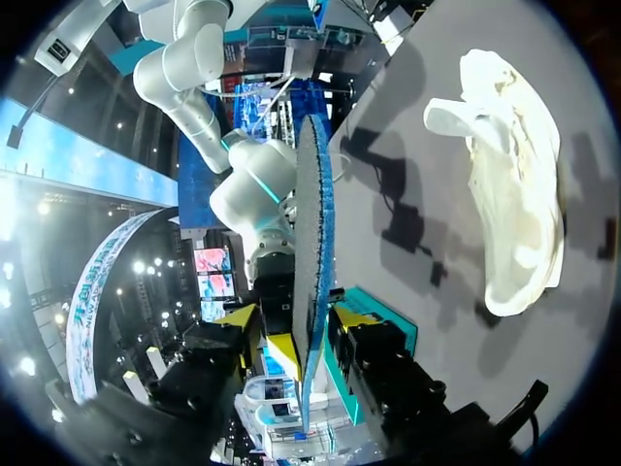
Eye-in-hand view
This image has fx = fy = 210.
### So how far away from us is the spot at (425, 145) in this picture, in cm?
30 cm

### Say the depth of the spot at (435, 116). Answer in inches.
4 in

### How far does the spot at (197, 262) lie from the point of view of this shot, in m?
5.67 m

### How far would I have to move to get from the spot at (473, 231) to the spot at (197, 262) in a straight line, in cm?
656 cm

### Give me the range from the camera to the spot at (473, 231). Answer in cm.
23 cm

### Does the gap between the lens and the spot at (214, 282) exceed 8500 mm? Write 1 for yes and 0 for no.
0

